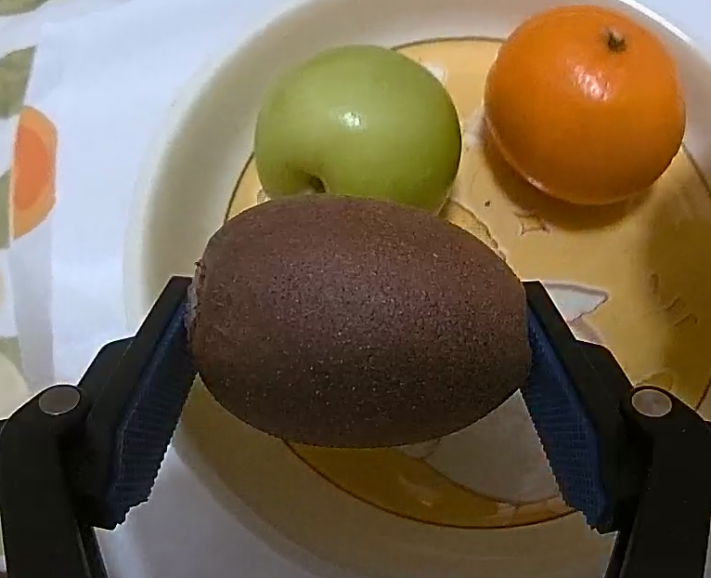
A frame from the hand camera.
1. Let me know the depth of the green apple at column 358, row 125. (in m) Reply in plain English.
The green apple at column 358, row 125 has a depth from the camera of 0.129 m.
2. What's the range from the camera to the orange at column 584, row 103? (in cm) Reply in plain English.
Seen from the camera, the orange at column 584, row 103 lies at a depth of 13.0 cm.
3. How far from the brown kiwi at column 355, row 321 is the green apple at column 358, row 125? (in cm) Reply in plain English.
As the crow flies, the green apple at column 358, row 125 to the brown kiwi at column 355, row 321 is 5.8 cm.
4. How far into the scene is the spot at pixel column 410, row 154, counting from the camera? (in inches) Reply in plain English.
The spot at pixel column 410, row 154 appears at a camera distance of 5.2 in.
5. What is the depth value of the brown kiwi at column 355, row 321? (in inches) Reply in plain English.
In this image, the depth of the brown kiwi at column 355, row 321 is roughly 3.6 in.
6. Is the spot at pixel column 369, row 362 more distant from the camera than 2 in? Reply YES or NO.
YES.
